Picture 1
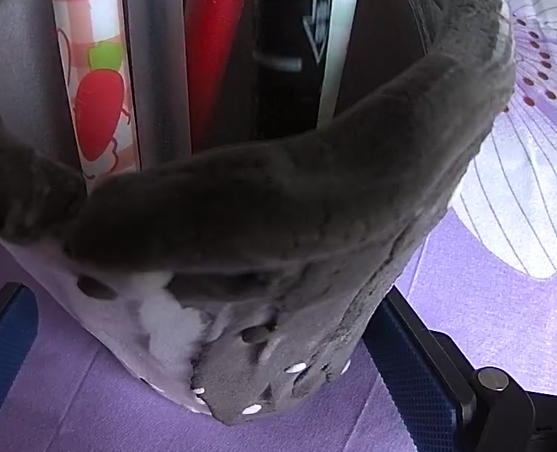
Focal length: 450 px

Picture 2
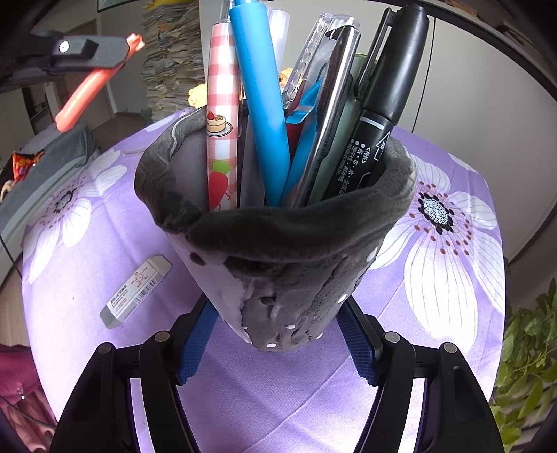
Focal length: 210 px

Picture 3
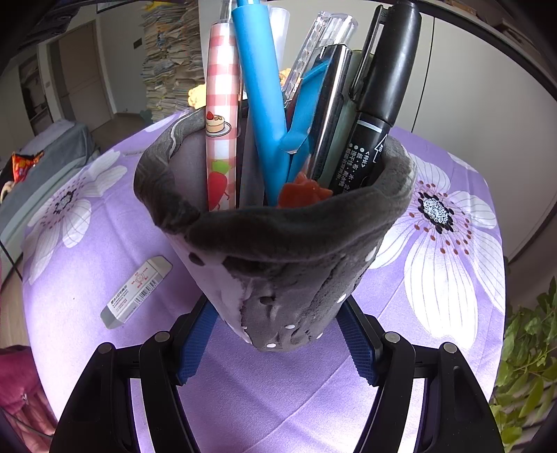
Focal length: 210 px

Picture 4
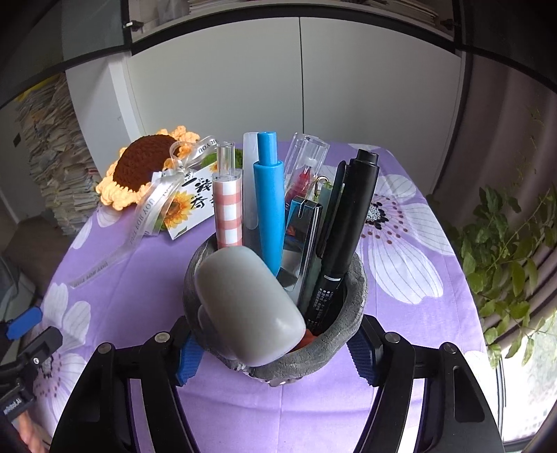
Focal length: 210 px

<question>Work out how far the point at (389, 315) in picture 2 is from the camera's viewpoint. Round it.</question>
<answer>Approximately 5 in</answer>
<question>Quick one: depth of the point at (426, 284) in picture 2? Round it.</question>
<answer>Approximately 5 in</answer>
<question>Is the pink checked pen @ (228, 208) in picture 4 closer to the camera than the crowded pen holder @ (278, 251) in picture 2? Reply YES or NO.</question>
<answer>NO</answer>
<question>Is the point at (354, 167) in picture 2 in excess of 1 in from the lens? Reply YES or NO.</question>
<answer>YES</answer>
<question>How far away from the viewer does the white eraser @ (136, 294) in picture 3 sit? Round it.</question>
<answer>Approximately 5 in</answer>
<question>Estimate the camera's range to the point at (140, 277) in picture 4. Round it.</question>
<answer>Approximately 8 in</answer>
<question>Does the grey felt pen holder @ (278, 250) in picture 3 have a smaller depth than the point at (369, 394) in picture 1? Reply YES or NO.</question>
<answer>YES</answer>
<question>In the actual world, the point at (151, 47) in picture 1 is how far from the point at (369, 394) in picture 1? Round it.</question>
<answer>Approximately 4 in</answer>
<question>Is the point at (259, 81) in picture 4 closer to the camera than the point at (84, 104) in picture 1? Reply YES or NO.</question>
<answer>NO</answer>
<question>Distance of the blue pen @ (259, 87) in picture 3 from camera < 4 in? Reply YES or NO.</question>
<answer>YES</answer>
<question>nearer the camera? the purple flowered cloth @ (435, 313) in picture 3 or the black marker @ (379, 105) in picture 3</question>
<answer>The black marker</answer>
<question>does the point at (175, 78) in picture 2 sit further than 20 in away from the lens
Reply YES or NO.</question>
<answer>YES</answer>
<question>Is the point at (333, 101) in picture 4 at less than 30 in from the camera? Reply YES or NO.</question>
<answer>YES</answer>
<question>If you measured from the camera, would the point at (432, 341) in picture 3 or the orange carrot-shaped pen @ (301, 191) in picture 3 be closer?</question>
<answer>The orange carrot-shaped pen @ (301, 191) in picture 3</answer>
